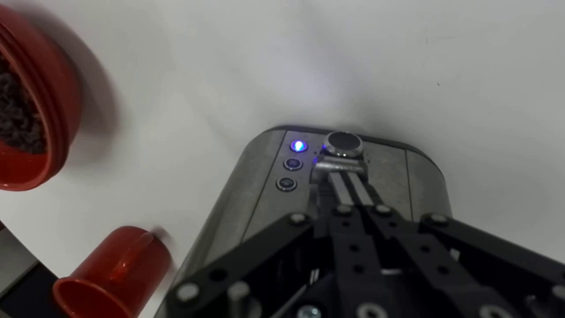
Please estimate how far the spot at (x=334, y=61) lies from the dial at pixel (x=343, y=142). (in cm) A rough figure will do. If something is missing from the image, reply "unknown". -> 7 centimeters
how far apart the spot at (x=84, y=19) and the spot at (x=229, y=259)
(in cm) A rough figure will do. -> 25 centimeters
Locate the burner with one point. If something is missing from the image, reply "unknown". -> unknown
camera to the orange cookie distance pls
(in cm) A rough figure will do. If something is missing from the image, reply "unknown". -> unknown
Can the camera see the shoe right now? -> No
